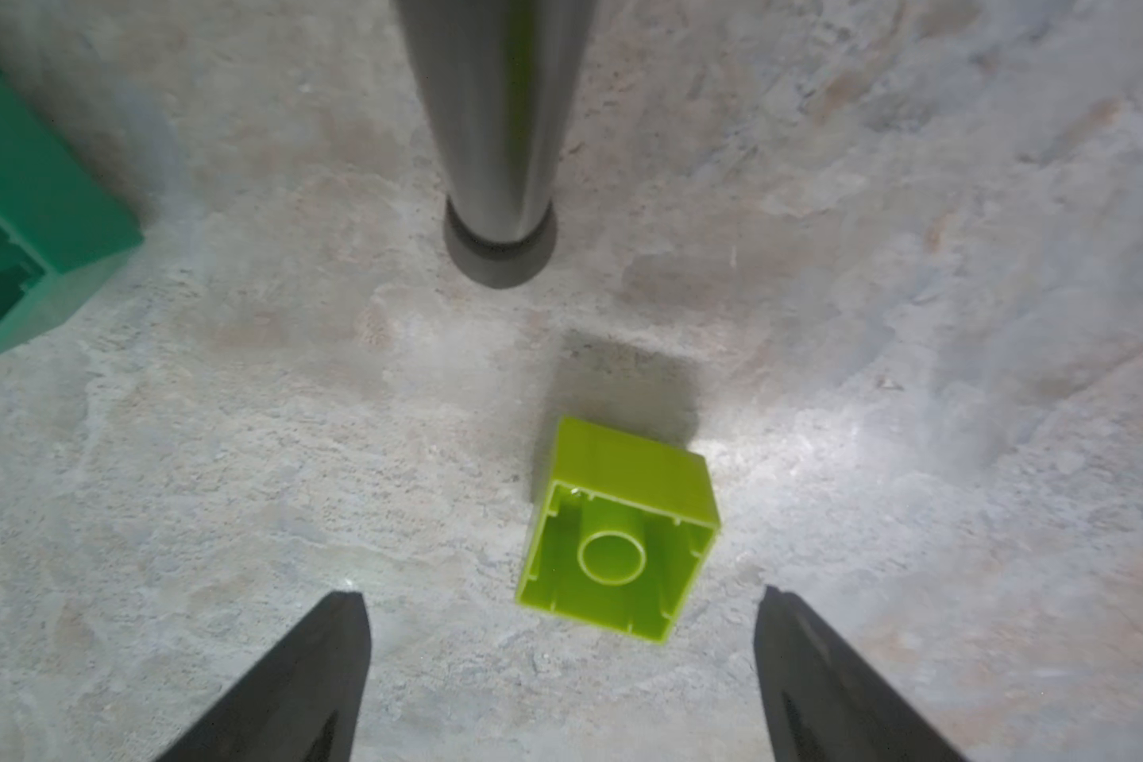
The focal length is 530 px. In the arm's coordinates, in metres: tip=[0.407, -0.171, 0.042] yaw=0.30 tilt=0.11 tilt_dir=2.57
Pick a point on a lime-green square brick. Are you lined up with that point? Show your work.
Lime-green square brick: at (629, 525)
Where the gripper would land: (570, 539)
Offset right in the picture: about 0.012 m
Offset up in the picture: about 0.008 m
Picture right, in the arm's axes = (cos(yaw), sin(yaw)) = (cos(0.30), sin(0.30)) = (0.955, 0.296)
Picture up, in the arm's axes = (-sin(yaw), cos(yaw)) = (-0.296, 0.955)
Move = offset right * picture right + offset up * picture up = 0.012 * (0.955, 0.296) + 0.008 * (-0.296, 0.955) = (0.009, 0.011) m
Goal = tip + move = (0.407, -0.171) + (0.009, 0.011) = (0.416, -0.160) m
Distance to move = sqrt(0.009^2 + 0.011^2) = 0.014 m
Lined up (within 0.02 m)? 0.014 < 0.02, so yes
